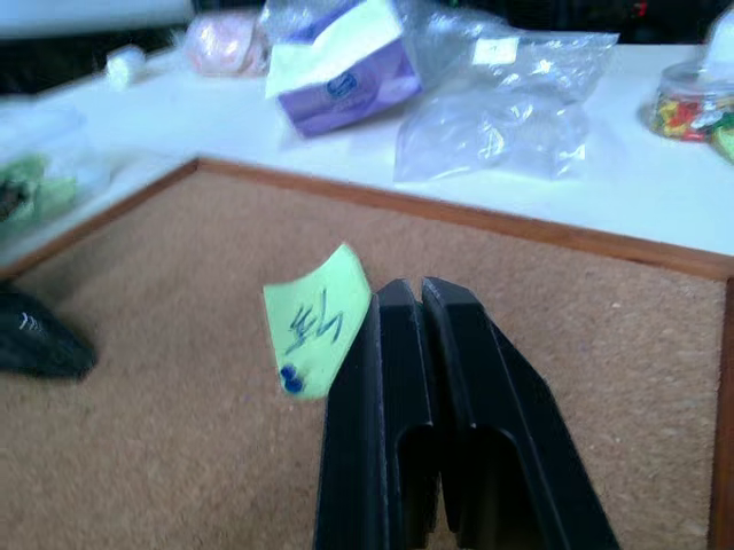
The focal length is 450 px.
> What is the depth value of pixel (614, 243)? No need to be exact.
Maybe 22 cm.
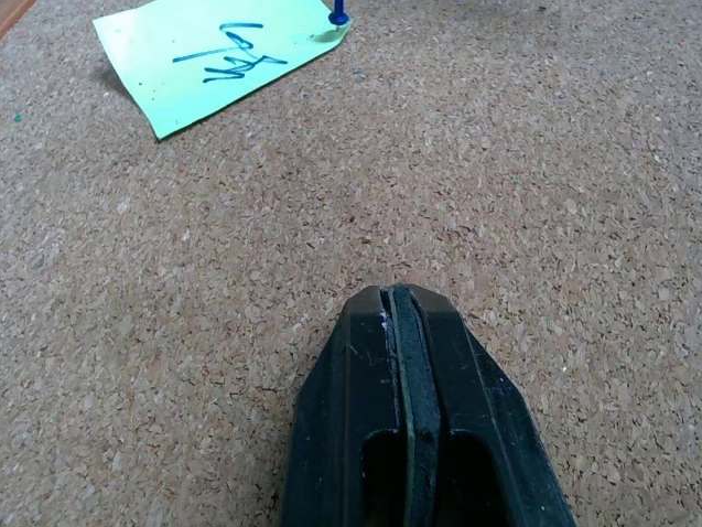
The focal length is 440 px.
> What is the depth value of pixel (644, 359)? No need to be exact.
Maybe 10 cm.
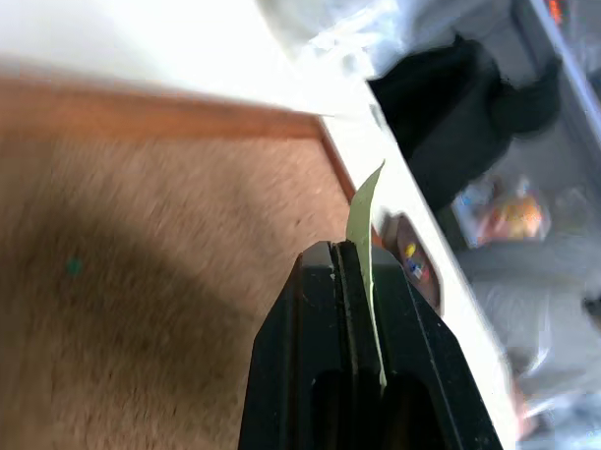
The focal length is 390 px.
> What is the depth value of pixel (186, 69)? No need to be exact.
Maybe 17 cm.
